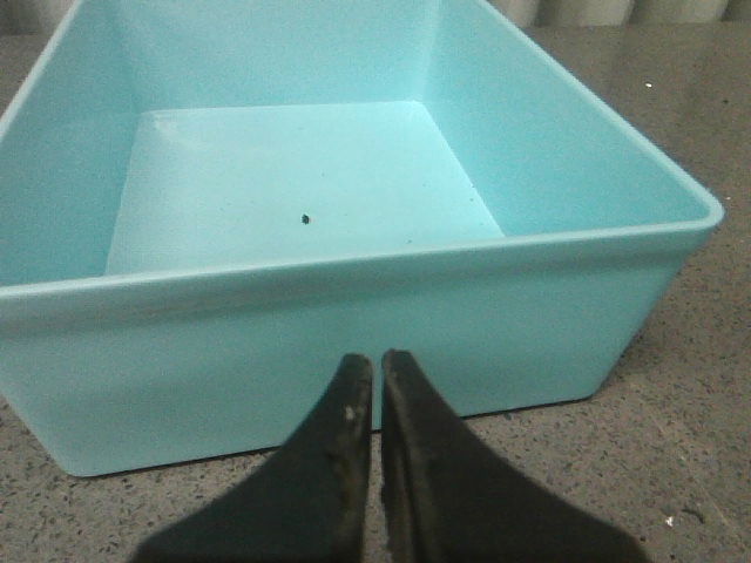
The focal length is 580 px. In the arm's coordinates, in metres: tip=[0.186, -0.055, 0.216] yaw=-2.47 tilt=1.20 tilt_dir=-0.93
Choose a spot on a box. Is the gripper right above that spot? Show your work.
Box: at (256, 190)
Spot straight below the gripper: below the picture
Offset right in the picture ≈ -0.061 m
Offset up in the picture ≈ 0.226 m
Picture right, in the arm's axes = (cos(yaw), sin(yaw)) = (cos(-2.47), sin(-2.47)) = (-0.783, -0.622)
Picture up, in the arm's axes = (-sin(yaw), cos(yaw)) = (0.622, -0.783)
Move = offset right · picture right + offset up · picture up = -0.061 · (-0.783, -0.622) + 0.226 · (0.622, -0.783) = (0.188, -0.139) m
Target = tip + move = (0.186, -0.055) + (0.188, -0.139) = (0.374, -0.194) m
Distance to move = √(0.188² + (-0.139)²) = 0.234 m
Lined up (within 0.02 m)? 0.234 ≥ 0.02, so no
